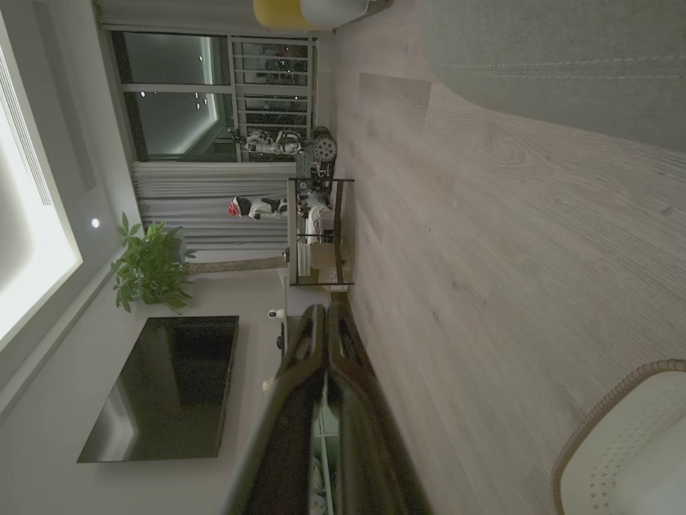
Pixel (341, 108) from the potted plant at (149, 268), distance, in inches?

~88.7 in

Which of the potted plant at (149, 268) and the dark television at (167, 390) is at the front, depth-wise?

The dark television

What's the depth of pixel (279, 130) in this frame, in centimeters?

~371.2 cm

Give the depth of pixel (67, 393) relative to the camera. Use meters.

~2.301 m

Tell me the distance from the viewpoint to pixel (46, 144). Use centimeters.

~311.6 cm

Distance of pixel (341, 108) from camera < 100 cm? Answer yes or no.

No

